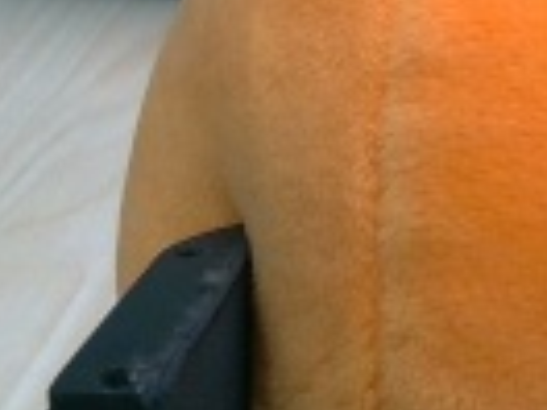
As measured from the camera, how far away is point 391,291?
77 mm

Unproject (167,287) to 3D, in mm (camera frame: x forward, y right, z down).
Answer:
(83, -9, 7)

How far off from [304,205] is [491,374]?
2.3 centimetres

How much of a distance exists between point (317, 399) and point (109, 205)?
15.2 centimetres

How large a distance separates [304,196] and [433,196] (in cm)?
1.2

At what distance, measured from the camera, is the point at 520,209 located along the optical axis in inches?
2.95

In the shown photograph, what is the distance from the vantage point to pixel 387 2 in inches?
3.15

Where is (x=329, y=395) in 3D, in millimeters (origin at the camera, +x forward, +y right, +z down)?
(79, 5, 17)

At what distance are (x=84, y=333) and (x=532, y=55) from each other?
143 mm

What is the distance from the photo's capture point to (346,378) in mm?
78

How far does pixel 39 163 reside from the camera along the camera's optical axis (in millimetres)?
237

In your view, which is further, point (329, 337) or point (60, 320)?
point (60, 320)

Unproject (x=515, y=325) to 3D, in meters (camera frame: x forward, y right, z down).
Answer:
(0.074, 0.021, 0.010)

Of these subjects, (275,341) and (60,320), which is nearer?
(275,341)

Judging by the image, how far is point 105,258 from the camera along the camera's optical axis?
0.700 feet

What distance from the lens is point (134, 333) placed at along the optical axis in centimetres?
7.5

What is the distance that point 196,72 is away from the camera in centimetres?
9.9

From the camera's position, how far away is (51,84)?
25.8cm
